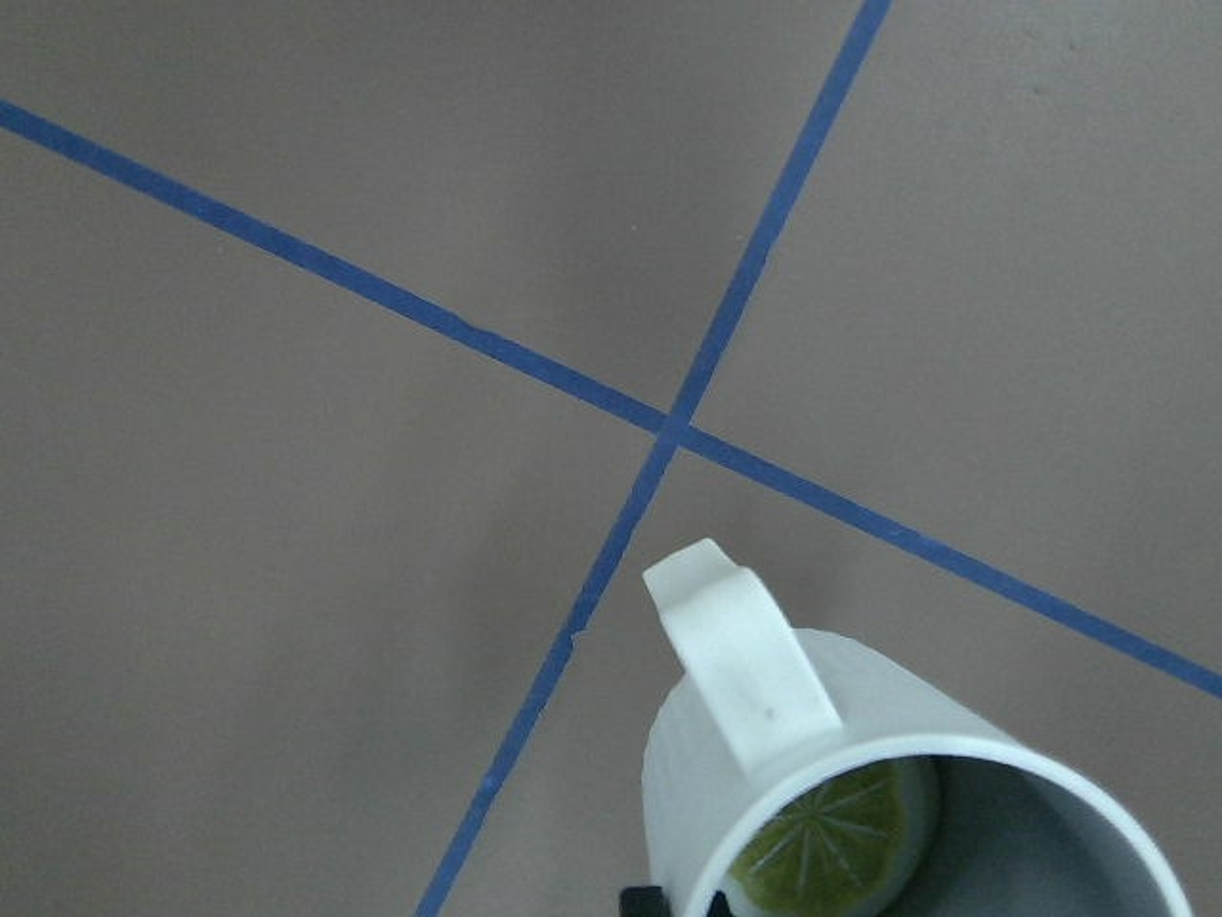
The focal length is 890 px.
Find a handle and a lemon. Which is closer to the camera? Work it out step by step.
Handle: pixel (760, 692), depth ≈ 16.6 cm
Lemon: pixel (842, 849), depth ≈ 23.4 cm
Depths: 16.6 < 23.4
Closer: handle
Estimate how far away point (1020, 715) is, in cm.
41.0
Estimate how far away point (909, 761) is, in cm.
23.5
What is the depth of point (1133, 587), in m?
0.398
